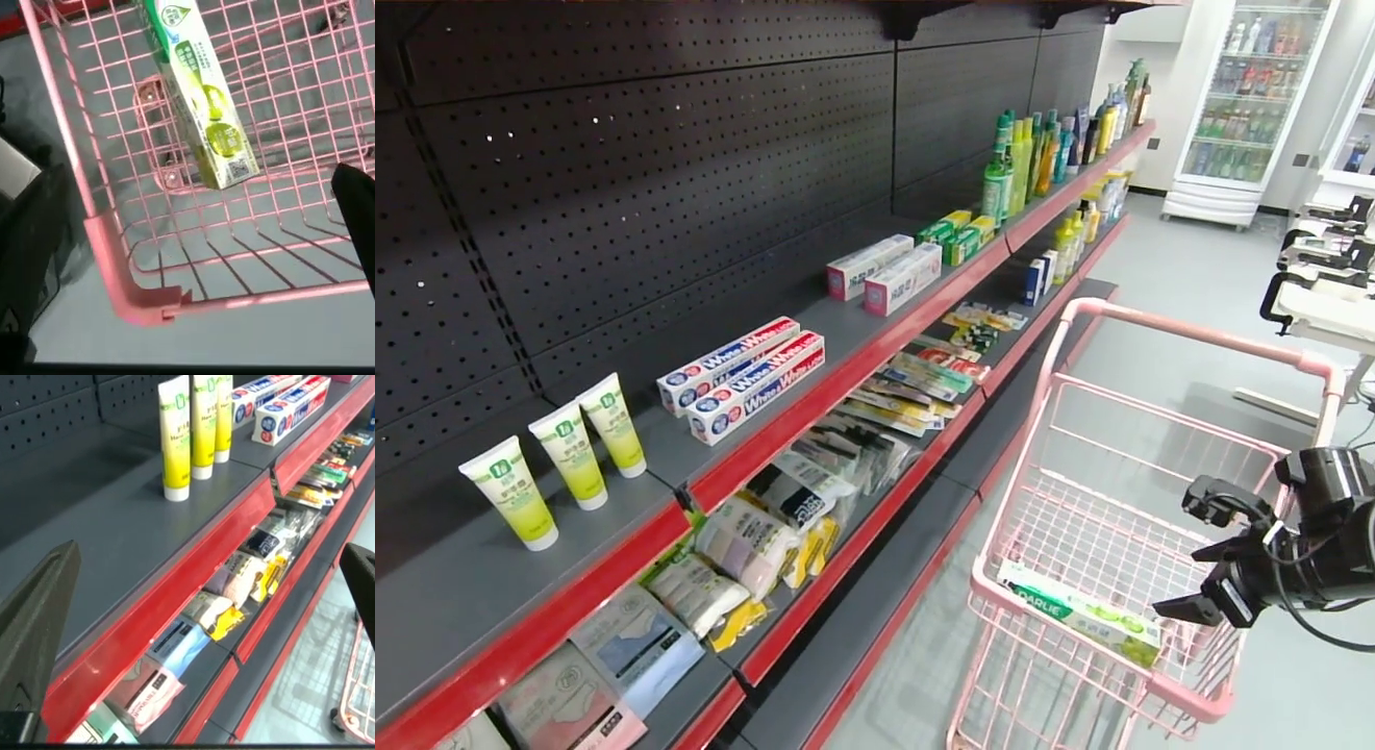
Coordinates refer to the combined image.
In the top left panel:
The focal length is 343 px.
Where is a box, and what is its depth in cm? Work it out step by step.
Pixel: (199, 94)
Edge pixels: (173, 98), (224, 78)
Size in pixels = √((224 − 173)² + (98 − 78)²) = 55 px
Actual size ≈ 5.1 cm
Distance = focal length × actual size ÷ size in pixels = 343 × 5.1 ÷ 55 = 31.8 cm
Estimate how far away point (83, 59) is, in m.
0.960
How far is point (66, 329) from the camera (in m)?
1.039
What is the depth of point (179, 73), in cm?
30.8
